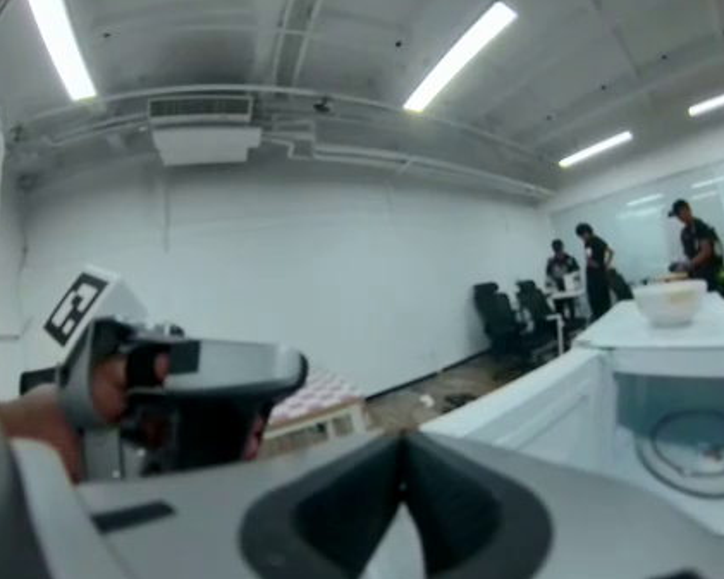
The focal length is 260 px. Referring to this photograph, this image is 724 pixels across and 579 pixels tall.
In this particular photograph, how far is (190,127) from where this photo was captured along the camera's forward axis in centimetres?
197.5

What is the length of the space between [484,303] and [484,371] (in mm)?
893

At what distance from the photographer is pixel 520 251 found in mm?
4242

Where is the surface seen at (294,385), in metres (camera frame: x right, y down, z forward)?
(-0.041, 0.056, 0.147)

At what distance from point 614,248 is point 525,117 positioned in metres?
2.933

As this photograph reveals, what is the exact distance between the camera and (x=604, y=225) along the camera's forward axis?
3.619 metres

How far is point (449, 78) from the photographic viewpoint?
1.735 metres

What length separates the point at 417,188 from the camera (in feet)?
11.956

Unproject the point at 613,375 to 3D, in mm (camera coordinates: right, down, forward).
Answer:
(298, 101, 214)

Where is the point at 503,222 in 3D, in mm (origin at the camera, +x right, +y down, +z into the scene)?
(2513, -1255, 4192)

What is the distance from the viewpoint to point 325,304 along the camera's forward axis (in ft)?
9.663

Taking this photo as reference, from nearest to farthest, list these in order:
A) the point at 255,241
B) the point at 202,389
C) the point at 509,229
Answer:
1. the point at 202,389
2. the point at 255,241
3. the point at 509,229

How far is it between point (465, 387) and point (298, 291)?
2155 mm

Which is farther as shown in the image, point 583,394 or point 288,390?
point 583,394

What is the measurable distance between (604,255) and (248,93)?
437.7 cm

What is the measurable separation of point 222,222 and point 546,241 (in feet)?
18.806

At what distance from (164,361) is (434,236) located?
3737mm

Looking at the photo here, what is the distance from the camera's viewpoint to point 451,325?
136.49 inches

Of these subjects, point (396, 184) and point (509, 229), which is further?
point (509, 229)

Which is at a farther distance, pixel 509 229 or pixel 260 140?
pixel 509 229

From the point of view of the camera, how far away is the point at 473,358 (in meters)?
3.516

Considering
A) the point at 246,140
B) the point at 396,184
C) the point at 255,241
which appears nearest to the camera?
the point at 246,140

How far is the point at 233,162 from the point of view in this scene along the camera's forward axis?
2829 mm
